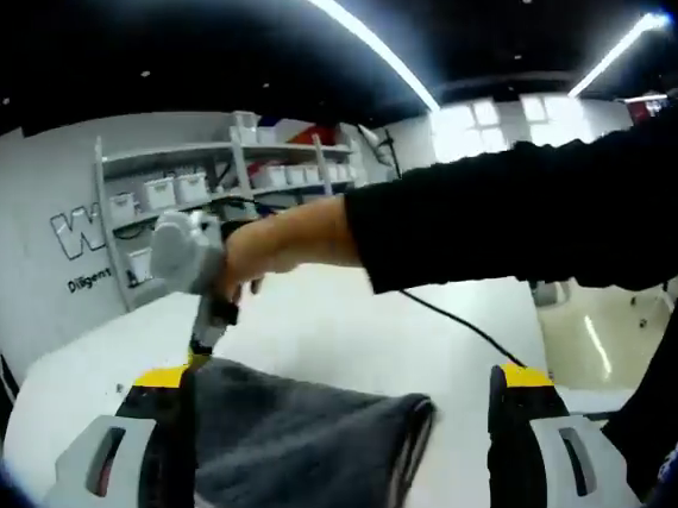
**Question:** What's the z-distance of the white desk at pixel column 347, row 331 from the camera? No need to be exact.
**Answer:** 38 centimeters

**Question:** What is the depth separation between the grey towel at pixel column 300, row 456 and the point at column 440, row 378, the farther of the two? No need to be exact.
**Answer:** 9 centimeters

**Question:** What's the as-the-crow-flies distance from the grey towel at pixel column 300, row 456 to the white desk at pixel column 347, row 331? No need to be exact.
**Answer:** 24 centimeters

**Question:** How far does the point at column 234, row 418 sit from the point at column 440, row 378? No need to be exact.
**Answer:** 21 centimeters

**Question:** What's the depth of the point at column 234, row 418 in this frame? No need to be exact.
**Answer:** 19 centimeters

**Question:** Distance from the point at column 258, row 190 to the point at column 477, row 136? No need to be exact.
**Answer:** 501 centimeters

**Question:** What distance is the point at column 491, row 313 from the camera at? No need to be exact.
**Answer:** 31 centimeters

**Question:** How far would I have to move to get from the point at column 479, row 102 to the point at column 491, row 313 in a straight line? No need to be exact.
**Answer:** 630 centimeters

